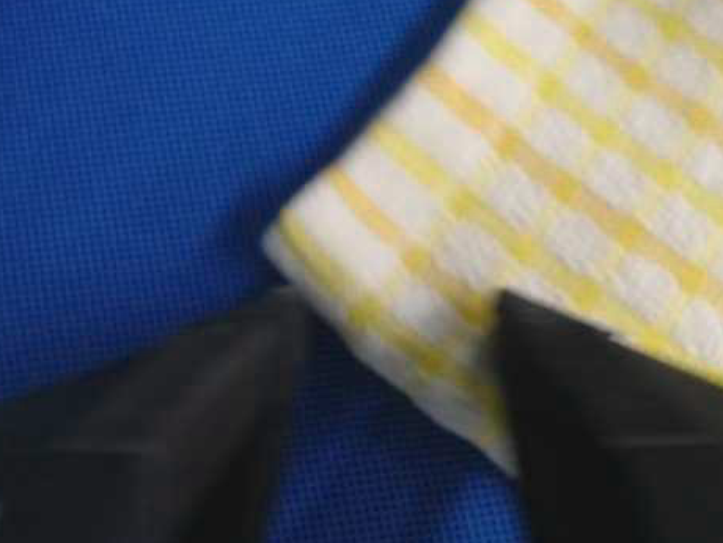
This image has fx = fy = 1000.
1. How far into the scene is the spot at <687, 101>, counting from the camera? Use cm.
18.1 cm from the camera.
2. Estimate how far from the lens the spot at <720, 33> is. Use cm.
Around 17.6 cm.
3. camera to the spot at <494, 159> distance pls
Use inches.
I'd say 7.0 in.
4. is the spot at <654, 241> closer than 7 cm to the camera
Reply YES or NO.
NO
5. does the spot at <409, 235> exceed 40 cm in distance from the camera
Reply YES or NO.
NO
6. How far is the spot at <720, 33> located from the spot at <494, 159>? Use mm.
The distance is about 46 mm.
